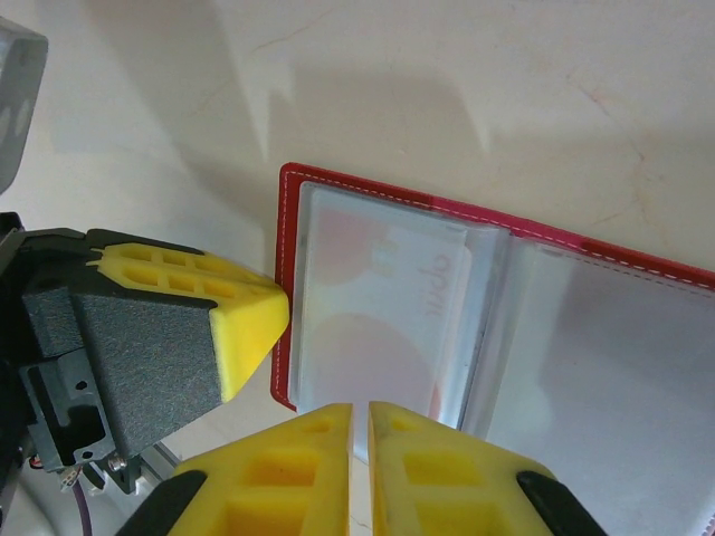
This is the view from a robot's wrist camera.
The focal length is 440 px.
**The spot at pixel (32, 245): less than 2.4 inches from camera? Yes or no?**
no

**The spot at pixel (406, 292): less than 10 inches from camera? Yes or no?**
yes

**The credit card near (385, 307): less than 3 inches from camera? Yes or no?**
no

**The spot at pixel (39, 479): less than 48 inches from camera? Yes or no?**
yes

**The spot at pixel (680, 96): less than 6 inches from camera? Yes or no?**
yes

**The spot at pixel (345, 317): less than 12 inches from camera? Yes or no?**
yes

